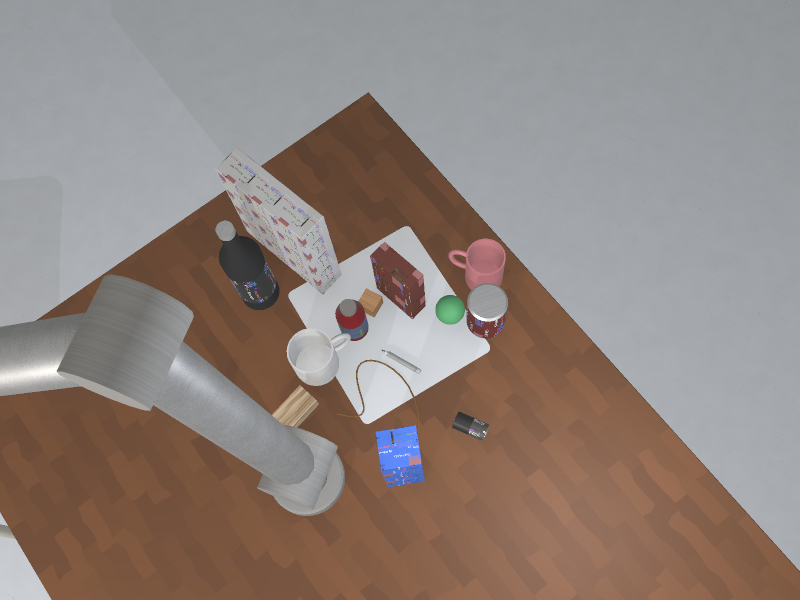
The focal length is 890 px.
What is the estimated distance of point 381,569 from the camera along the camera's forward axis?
1.573 m

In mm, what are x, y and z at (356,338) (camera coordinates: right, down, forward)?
(-83, 74, 1705)

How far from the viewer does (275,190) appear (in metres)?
1.535

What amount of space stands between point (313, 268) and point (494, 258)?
0.357 meters

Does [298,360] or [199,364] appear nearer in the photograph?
[199,364]

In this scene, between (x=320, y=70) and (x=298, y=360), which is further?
(x=320, y=70)

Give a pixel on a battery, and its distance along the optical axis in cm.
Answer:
[470,426], 161.8 cm

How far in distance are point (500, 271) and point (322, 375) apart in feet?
1.250

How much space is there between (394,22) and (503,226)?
0.823 metres

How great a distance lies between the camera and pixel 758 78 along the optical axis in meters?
2.826

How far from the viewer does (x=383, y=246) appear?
160.2 centimetres

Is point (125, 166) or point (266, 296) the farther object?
point (125, 166)

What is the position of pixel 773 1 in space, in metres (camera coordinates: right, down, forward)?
(1.223, -0.977, 2.921)

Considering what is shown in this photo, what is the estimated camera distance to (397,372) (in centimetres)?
169.0

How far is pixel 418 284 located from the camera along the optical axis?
62.88 inches

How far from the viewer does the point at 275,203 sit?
1526mm

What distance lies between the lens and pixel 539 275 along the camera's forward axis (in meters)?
2.637

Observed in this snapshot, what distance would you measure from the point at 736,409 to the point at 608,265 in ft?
1.771
